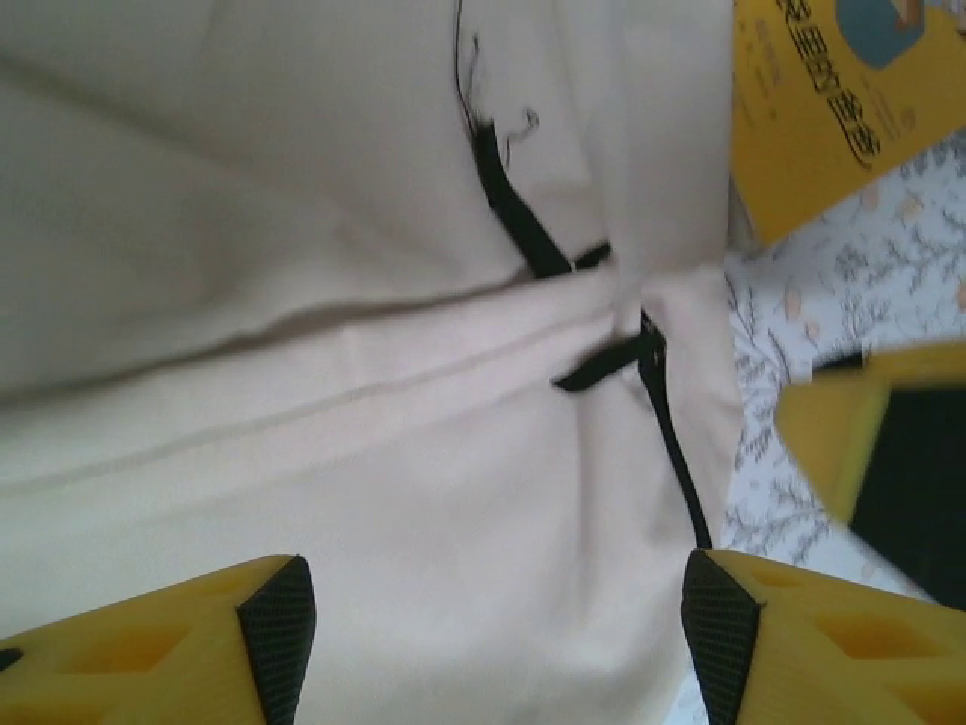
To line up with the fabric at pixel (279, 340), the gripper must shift left.
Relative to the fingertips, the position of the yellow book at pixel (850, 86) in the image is higher.
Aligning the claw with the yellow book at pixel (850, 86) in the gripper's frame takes 149 mm right and 70 mm up.
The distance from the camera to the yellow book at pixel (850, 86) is 244 mm.
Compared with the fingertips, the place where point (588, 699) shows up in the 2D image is lower.
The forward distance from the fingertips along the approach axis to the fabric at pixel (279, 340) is 74 mm.
